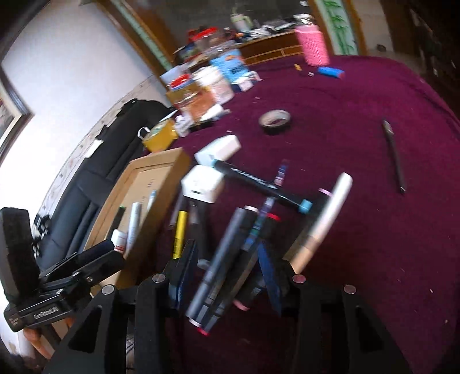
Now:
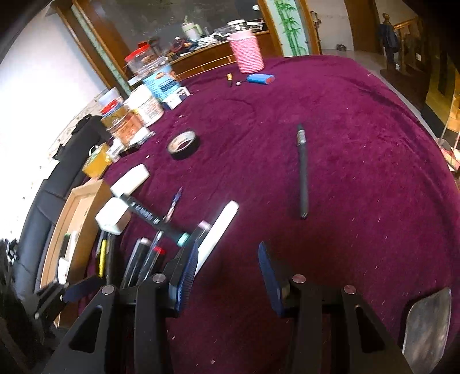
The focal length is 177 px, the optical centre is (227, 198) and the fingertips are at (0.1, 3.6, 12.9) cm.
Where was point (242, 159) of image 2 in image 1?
[339, 141]
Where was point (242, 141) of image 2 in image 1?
[334, 125]
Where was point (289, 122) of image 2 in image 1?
[372, 114]
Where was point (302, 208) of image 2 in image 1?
[402, 185]
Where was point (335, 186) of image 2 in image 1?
[419, 172]
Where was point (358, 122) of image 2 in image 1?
[425, 123]
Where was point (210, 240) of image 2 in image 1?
[333, 206]
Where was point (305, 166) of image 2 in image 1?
[397, 152]
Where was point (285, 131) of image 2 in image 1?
[370, 121]
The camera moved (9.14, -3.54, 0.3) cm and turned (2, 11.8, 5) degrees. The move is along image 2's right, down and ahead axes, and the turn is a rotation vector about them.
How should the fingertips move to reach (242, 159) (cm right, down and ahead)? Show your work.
In image 1: (339, 141)
Lens distortion: too large to triangulate
Estimated depth ≈ 23.9 cm
Right of the camera = (x - centre x) × depth / focal length = (242 - 227) × 23.9 / 177 = 2.0 cm
Down from the camera = (y - centre y) × depth / focal length = (159 - 198) × 23.9 / 177 = -5.3 cm
From the fingertips = (right, down, depth) - fingertips = (2.0, -5.3, 23.9) - (0.1, 3.6, 12.9) = (1.9, -8.9, 11.0) cm
Would closing now pinch that exact spot? no
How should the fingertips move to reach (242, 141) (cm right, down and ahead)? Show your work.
In image 1: (334, 125)
Lens distortion: too large to triangulate
Estimated depth ≈ 26.3 cm
Right of the camera ≈ 2.3 cm
Down from the camera ≈ -8.8 cm
From the fingertips = (right, down, depth) - fingertips = (2.3, -8.8, 26.3) - (0.1, 3.6, 12.9) = (2.2, -12.4, 13.4) cm
Would closing now pinch that exact spot? no
